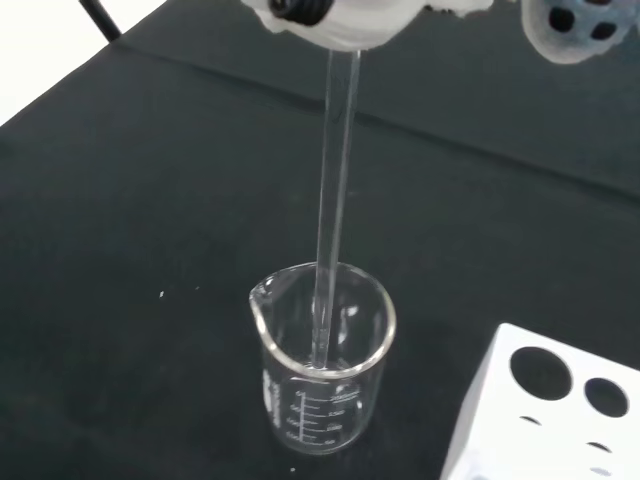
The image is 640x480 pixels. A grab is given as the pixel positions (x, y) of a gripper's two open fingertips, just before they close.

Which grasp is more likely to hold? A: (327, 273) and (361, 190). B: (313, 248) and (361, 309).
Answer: A

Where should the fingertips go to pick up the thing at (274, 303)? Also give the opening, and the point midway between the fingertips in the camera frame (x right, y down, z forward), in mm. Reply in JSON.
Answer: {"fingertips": [[347, 250], [376, 399]], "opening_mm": 90, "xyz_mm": [19, 39, 307]}

